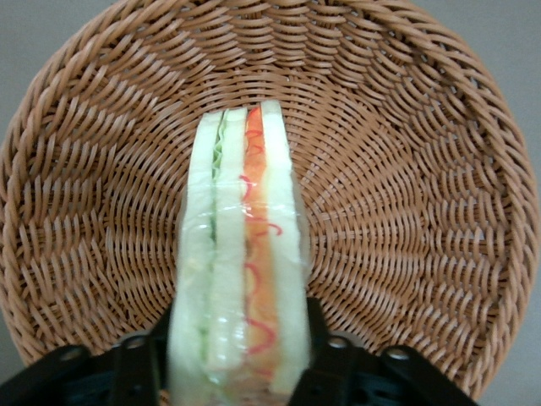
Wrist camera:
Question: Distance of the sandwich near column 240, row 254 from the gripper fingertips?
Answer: 4.9 cm in a straight line.

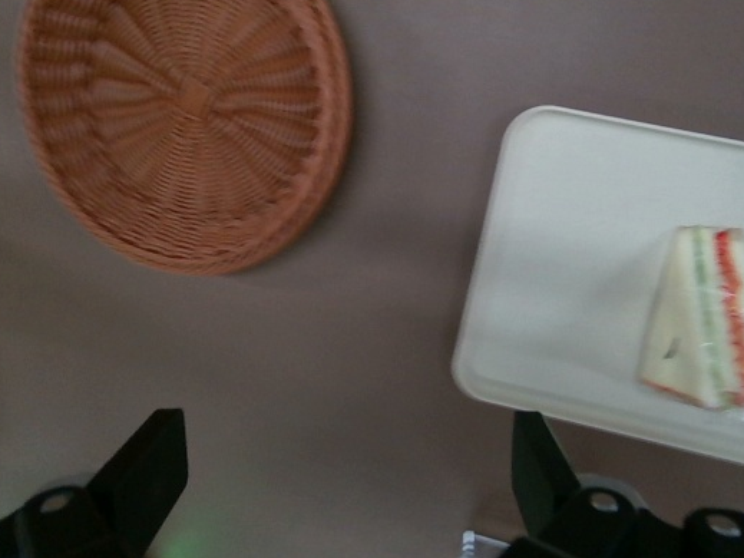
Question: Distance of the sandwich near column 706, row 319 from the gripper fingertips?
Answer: 32.4 cm in a straight line.

